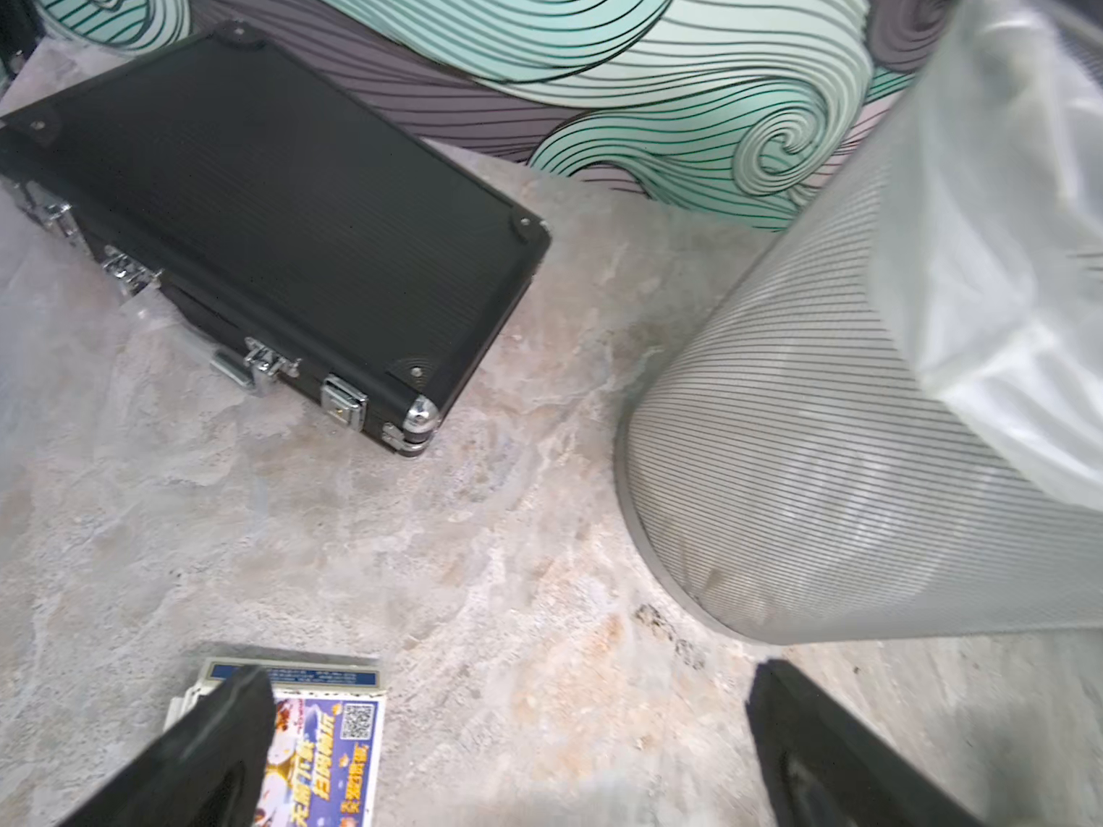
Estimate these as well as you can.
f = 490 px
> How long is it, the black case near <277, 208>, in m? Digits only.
0.298
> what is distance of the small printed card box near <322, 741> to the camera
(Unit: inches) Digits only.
9.4
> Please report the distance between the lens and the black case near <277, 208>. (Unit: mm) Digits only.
308
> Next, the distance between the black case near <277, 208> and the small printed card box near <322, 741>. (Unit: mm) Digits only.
285
